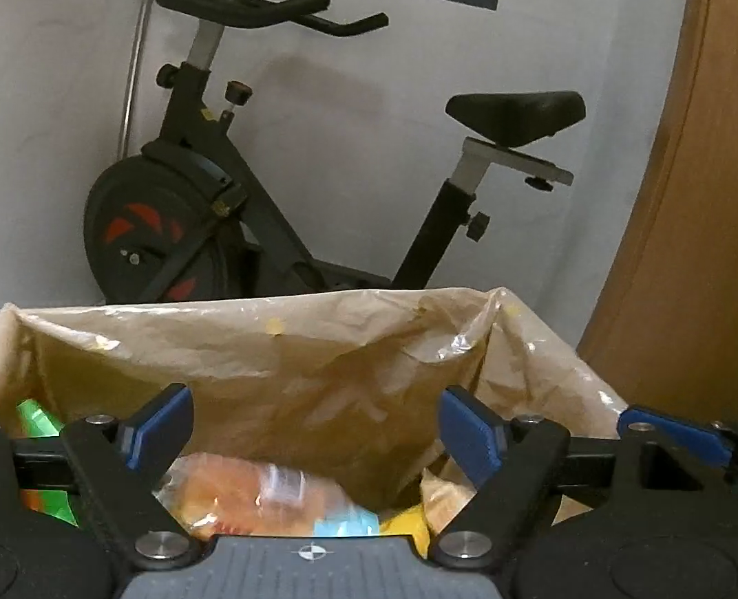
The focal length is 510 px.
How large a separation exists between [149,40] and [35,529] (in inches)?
57.56

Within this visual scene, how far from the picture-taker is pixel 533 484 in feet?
0.257

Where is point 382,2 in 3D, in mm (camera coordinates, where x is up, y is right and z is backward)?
(663, 43, -1014)

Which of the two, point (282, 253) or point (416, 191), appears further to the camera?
point (416, 191)

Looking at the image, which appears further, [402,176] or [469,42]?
[402,176]

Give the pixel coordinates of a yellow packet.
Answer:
(404, 525)

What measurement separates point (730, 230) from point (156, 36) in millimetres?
1379

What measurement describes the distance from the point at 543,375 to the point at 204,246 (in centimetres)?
88.4

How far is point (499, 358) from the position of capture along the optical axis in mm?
306

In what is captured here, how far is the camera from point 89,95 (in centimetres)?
108.0

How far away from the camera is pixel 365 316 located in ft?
0.903

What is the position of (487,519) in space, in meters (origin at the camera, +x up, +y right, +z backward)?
(-0.032, 0.018, -0.069)

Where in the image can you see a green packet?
[39, 419]

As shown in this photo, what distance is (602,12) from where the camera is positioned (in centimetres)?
89.6

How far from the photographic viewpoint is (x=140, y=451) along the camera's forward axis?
9.2 cm

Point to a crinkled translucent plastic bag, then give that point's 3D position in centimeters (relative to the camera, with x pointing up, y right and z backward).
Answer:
(297, 357), at (-3.0, -3.6, -25.9)

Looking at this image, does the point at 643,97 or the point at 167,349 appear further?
the point at 643,97

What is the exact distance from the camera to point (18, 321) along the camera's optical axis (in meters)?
0.193

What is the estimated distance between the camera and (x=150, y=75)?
3.983 feet

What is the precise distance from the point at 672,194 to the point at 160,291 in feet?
3.271
